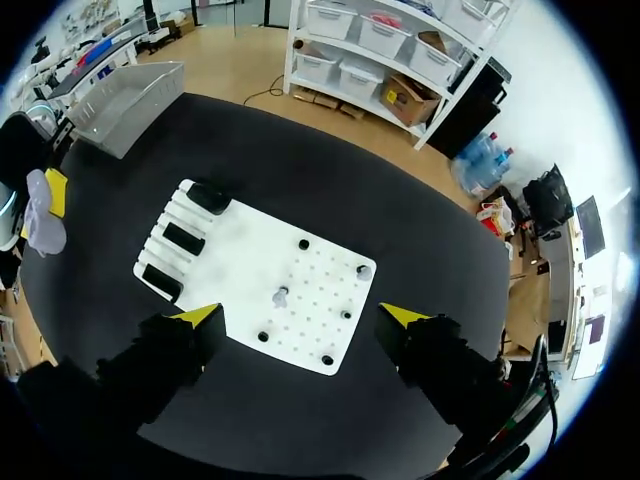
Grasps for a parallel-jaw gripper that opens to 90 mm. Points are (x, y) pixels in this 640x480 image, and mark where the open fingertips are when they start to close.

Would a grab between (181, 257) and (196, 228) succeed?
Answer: Yes

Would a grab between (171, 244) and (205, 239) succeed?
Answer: No

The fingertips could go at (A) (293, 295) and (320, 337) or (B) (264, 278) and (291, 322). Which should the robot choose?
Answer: B

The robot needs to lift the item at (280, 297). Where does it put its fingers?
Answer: [[265, 292], [296, 298]]

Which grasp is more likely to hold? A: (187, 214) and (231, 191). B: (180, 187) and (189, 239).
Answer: A

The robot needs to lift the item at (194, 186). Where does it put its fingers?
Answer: [[201, 218], [221, 189]]

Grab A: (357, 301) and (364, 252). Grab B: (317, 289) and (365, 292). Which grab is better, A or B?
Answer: A

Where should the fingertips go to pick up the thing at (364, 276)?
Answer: [[353, 262], [362, 291]]

